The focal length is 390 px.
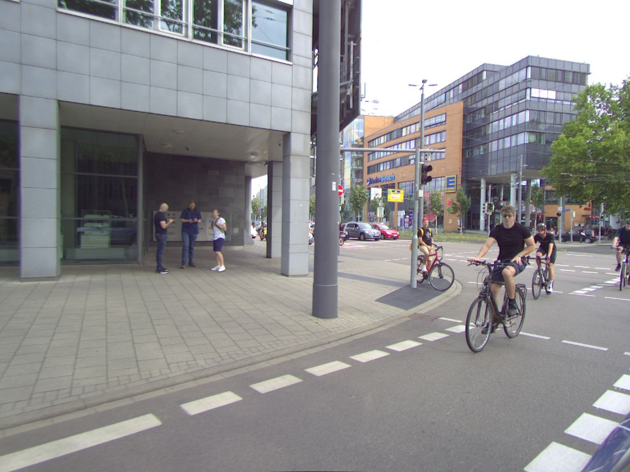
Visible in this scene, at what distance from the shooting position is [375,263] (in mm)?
15450

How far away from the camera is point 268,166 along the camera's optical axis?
16220 mm

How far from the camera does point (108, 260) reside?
11049 mm

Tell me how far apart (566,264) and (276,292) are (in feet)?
44.9

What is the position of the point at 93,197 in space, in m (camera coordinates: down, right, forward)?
(-1.59, -9.51, 16.79)

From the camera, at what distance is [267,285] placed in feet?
29.8

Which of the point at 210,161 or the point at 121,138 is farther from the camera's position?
the point at 210,161

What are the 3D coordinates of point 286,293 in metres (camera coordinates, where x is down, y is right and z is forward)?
(1.16, -0.60, 8.20)

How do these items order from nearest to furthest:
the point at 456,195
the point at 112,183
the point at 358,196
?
the point at 112,183, the point at 358,196, the point at 456,195

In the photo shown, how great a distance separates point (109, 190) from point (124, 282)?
408 inches

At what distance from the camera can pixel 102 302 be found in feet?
21.5

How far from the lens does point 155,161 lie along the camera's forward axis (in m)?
17.8

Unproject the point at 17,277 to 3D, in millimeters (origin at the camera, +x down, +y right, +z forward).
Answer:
(830, -6245, 8230)

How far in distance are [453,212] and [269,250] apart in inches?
2449

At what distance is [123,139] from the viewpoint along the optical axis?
12511mm

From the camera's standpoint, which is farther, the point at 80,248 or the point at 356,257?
the point at 356,257

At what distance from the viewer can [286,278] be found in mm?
10148

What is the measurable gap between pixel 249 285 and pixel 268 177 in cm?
825

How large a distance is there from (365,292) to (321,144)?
3.63 meters

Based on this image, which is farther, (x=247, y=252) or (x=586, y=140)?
(x=586, y=140)

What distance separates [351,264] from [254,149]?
5.35 metres

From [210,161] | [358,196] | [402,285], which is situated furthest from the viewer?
[358,196]

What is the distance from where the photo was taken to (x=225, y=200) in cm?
1934
